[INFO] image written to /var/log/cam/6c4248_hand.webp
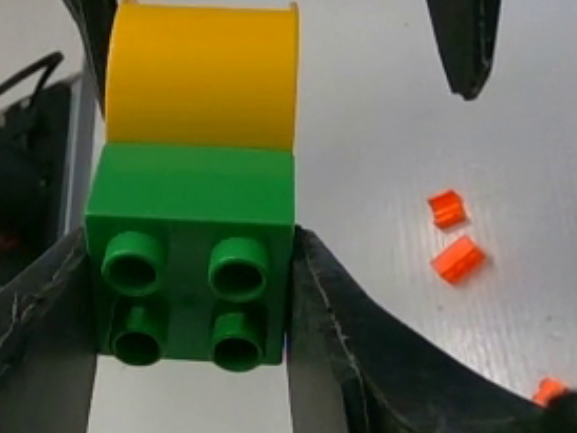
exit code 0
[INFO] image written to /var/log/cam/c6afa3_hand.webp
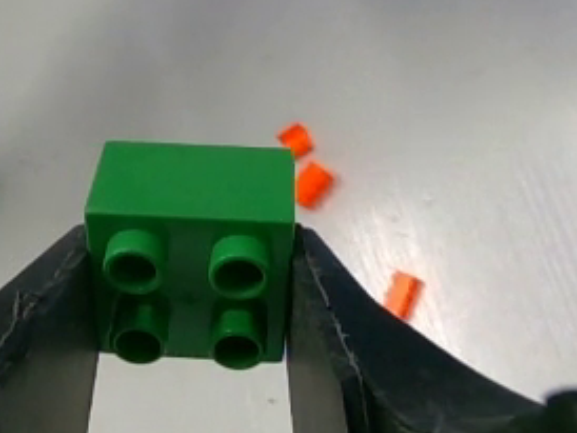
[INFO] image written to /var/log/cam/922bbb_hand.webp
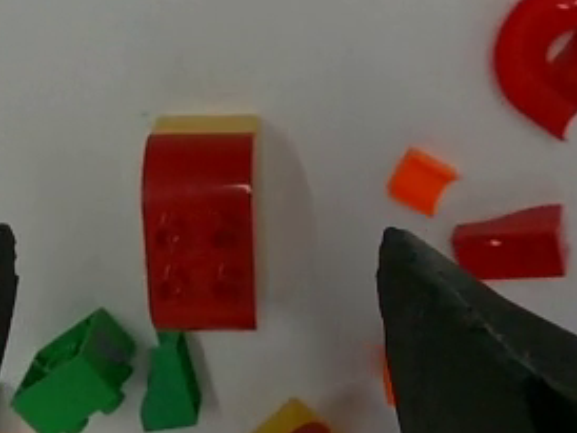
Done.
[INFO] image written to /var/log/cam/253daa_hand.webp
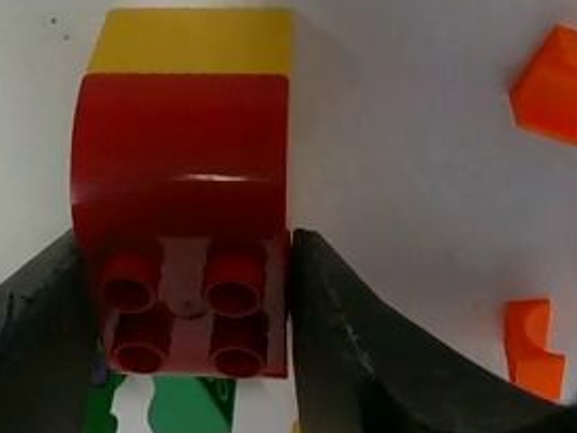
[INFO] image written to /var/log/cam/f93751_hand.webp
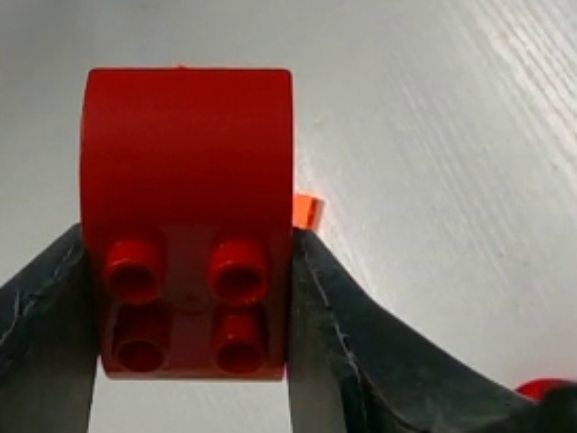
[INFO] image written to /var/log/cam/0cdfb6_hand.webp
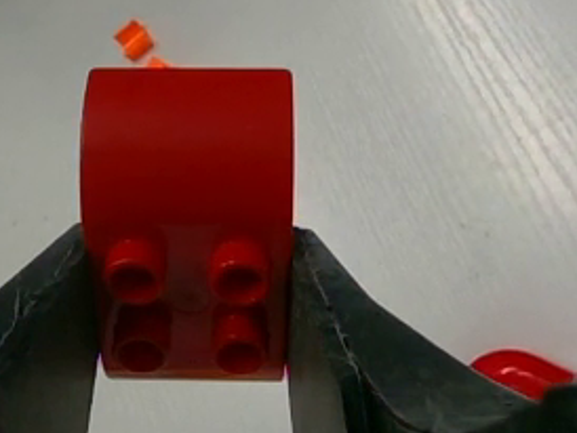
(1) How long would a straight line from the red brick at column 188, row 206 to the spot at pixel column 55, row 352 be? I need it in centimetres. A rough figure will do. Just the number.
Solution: 3
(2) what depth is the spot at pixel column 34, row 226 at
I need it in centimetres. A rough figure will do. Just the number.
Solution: 46
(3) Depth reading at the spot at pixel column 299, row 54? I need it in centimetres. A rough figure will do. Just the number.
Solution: 42
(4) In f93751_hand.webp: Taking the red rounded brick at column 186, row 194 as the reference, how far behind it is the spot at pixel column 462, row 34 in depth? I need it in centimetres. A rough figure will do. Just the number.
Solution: 29
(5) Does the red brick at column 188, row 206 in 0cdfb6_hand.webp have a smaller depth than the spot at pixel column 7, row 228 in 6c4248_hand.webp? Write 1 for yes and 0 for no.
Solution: 1
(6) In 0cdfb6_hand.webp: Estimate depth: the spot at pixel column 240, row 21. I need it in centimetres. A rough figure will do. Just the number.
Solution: 43
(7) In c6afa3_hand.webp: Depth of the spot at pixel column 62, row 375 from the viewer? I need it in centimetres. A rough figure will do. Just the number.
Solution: 11
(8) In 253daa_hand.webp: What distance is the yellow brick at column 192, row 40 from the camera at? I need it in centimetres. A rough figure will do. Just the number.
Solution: 13
